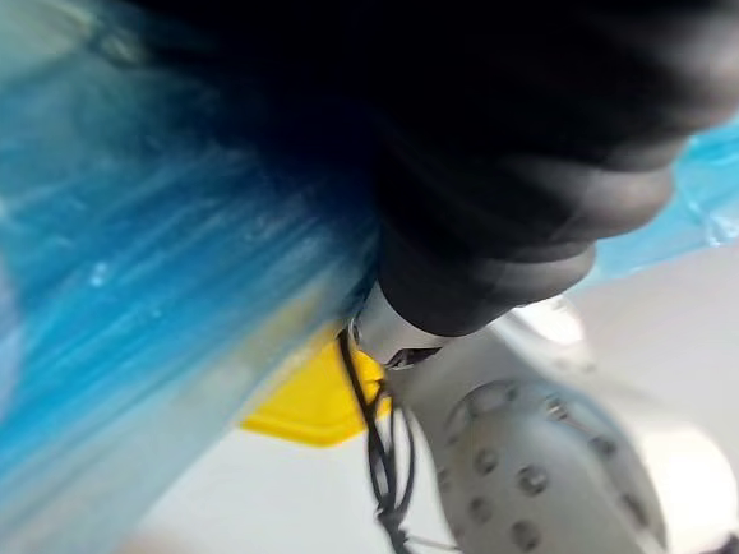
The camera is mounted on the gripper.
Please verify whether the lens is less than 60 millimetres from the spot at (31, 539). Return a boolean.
false

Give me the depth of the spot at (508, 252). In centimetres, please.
approximately 6.8 centimetres

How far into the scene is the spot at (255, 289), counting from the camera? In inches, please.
approximately 4.4 inches

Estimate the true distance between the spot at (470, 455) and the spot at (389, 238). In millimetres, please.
approximately 100 millimetres

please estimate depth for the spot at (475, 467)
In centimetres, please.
approximately 13.7 centimetres

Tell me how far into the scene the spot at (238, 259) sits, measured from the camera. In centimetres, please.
approximately 10.4 centimetres

